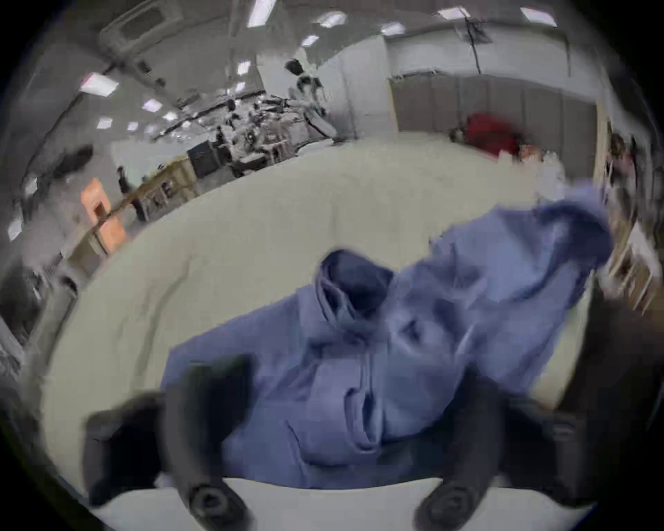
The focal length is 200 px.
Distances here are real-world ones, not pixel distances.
How distant is point (x=431, y=197) from point (x=181, y=339)?

38.8 centimeters

What's the z-distance of point (x=308, y=272) from the camera?

20.0 centimeters

Distance to point (x=333, y=117) exceeds distance to point (x=431, y=197) by how much?

281.7 centimeters

From this vantage point, how far off is point (x=332, y=130)?

214.5 centimeters

